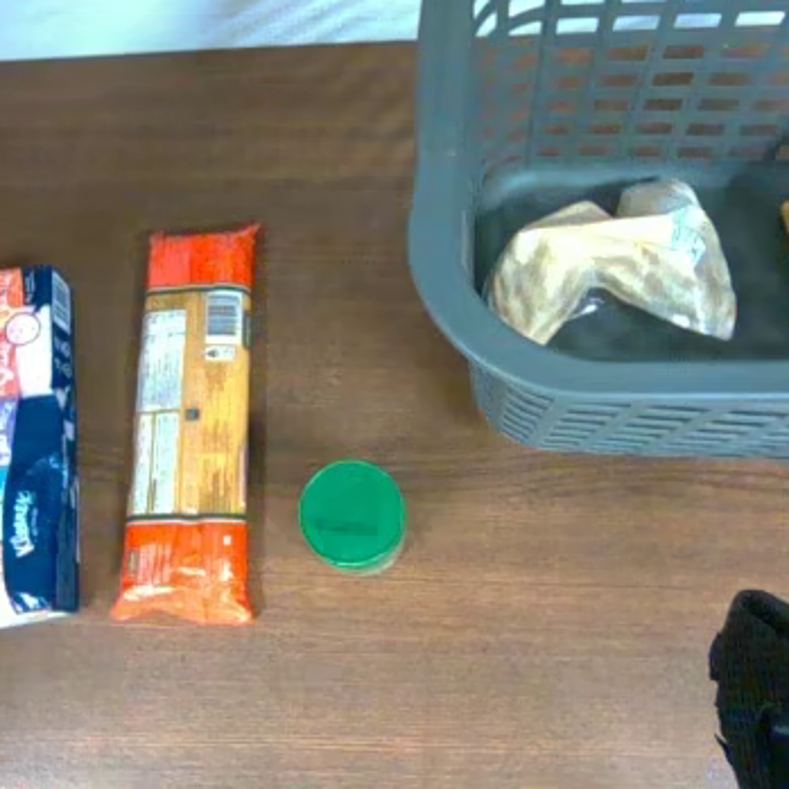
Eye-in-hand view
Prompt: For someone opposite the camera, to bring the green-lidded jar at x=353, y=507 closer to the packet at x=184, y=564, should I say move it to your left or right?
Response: right

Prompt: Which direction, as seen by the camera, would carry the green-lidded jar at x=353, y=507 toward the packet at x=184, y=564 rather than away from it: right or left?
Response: left

